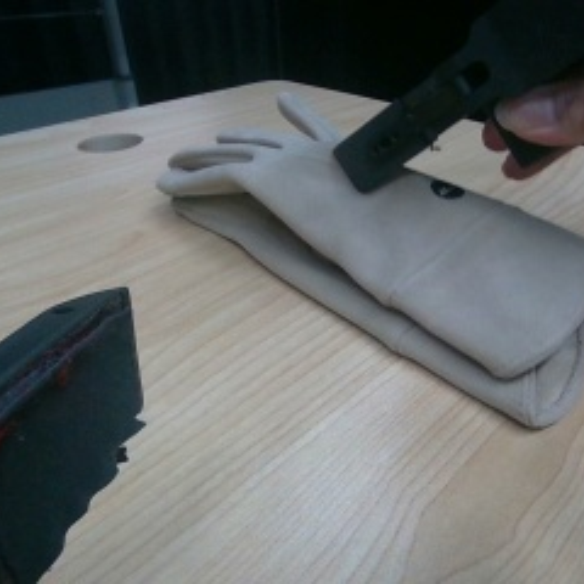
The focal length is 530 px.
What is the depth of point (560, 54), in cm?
16.7
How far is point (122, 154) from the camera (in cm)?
39.8
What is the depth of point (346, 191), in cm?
23.4
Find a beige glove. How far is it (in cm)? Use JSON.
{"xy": [463, 281], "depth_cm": 20.2}
